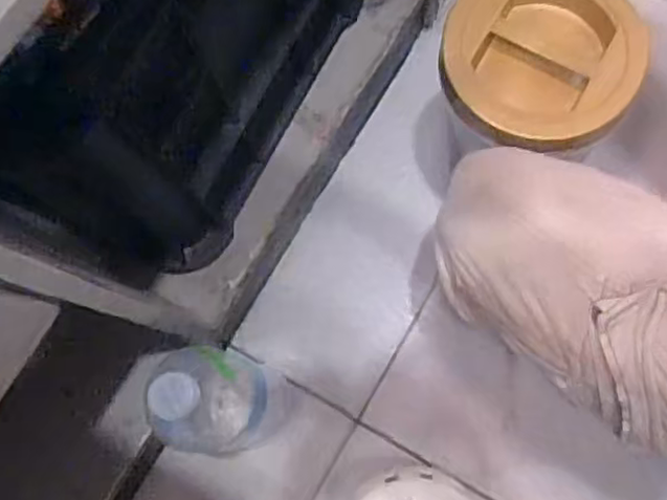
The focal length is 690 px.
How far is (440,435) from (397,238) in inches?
8.09

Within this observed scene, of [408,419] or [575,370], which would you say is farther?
[408,419]

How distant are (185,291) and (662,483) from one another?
480 millimetres

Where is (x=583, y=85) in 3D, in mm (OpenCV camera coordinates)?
(200, -131, 533)

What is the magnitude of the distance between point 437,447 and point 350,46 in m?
0.415

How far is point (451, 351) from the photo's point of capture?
0.697 meters

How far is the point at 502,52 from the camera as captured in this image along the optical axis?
555mm

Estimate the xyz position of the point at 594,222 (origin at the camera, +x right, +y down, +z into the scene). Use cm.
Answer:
(18.0, -1.9, 46.1)

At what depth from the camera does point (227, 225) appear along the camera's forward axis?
2.129 feet

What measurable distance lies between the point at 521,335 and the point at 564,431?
241 mm

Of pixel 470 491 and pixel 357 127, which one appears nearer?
pixel 470 491

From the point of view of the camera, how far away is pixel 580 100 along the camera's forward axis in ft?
1.733

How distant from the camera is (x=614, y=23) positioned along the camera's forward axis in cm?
54.3

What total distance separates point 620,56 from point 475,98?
4.85 inches

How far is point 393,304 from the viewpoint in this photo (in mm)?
724

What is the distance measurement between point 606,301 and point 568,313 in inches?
1.18

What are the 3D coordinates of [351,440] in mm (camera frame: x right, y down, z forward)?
(19, 191, 702)

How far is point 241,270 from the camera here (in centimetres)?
65.9

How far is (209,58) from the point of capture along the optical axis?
49.2cm

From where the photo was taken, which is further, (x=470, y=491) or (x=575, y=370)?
(x=470, y=491)

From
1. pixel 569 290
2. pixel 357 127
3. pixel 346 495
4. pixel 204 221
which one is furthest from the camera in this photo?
pixel 357 127

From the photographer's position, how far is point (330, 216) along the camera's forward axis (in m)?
0.747

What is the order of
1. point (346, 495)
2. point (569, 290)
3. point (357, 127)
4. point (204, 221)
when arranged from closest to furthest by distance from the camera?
point (569, 290)
point (204, 221)
point (346, 495)
point (357, 127)
